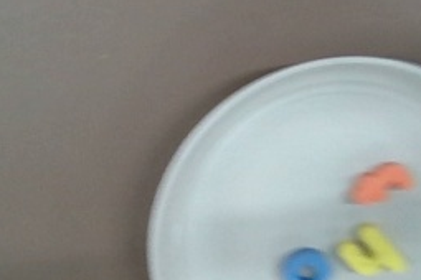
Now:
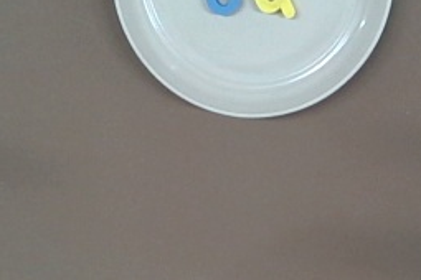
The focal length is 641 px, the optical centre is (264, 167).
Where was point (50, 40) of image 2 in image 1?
out of view
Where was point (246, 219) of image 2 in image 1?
out of view
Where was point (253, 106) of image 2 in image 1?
out of view
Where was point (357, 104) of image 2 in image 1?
out of view
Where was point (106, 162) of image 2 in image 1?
out of view
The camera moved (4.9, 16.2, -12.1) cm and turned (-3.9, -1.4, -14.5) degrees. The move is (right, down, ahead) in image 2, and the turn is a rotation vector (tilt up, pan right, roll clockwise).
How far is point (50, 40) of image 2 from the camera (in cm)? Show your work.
In image 1: out of view, so can't triangulate
Depth ≈ 49.1 cm
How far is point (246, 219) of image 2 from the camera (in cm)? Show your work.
In image 1: out of view, so can't triangulate
Depth ≈ 53.3 cm
